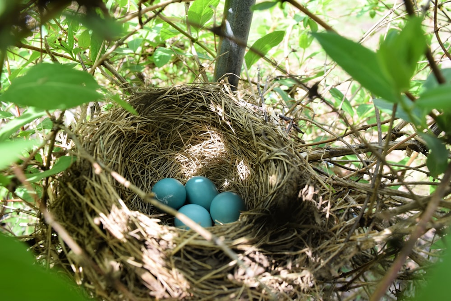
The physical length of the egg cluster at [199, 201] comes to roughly 6.5 centimeters.
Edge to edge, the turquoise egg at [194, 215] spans 2.3 centimeters.
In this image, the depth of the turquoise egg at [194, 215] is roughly 32.1 centimeters.
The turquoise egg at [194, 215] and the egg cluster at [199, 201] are 2.6 centimeters apart.
